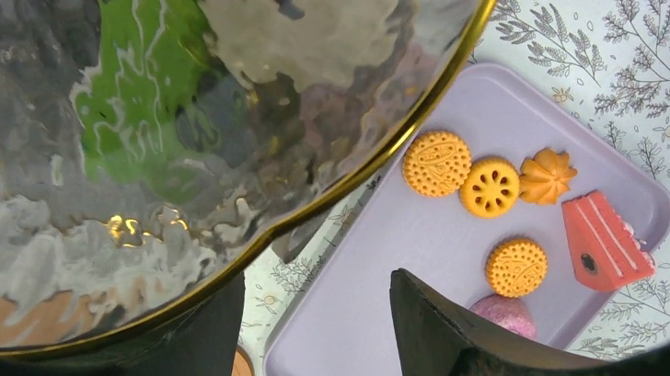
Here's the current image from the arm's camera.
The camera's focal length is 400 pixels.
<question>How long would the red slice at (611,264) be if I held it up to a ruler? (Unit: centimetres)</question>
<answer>approx. 7.1cm</answer>
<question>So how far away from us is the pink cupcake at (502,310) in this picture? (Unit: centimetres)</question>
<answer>approx. 31.3cm</answer>
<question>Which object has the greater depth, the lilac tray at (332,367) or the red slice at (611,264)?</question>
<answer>the lilac tray</answer>
